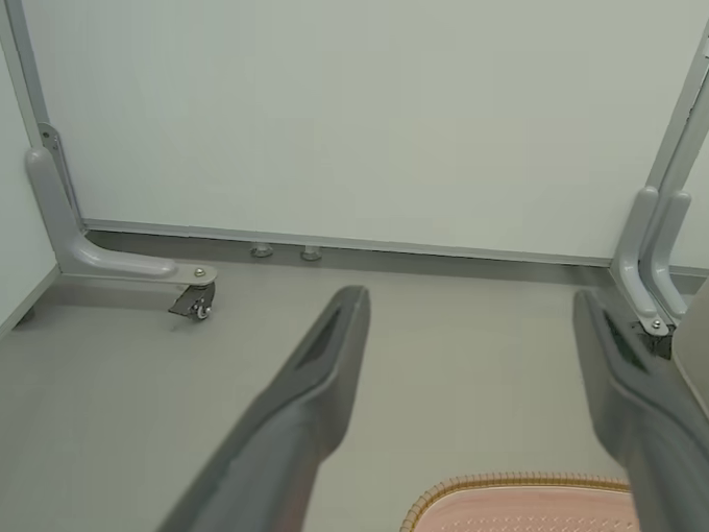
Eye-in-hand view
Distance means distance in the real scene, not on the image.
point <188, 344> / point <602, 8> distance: 0.776 m.
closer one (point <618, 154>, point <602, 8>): Point <602, 8>.
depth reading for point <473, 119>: 0.781 m.
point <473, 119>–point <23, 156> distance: 0.603 m.
